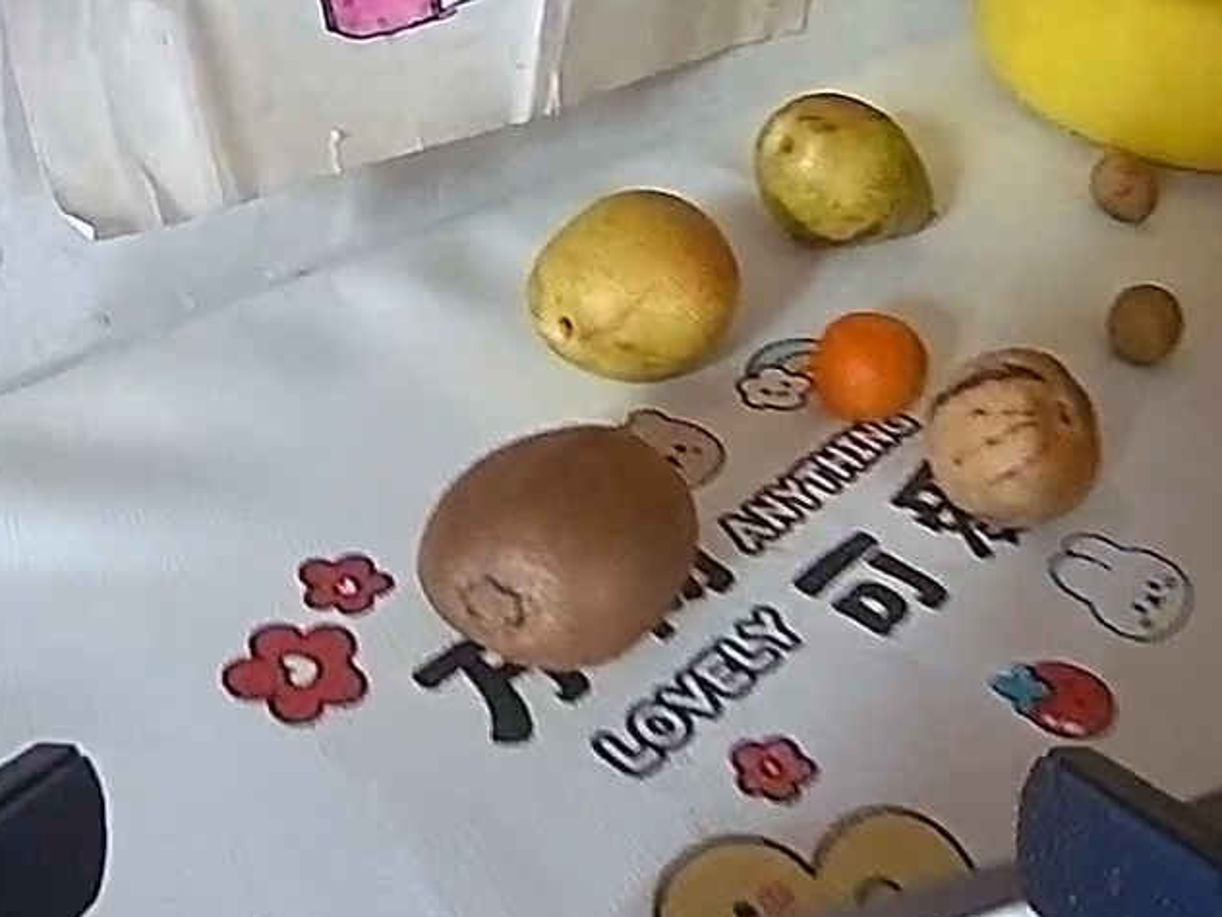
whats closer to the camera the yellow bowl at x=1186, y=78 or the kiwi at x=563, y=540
kiwi
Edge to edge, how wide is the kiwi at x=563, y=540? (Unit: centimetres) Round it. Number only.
5
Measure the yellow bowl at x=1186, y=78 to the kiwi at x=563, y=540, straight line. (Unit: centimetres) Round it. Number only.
39
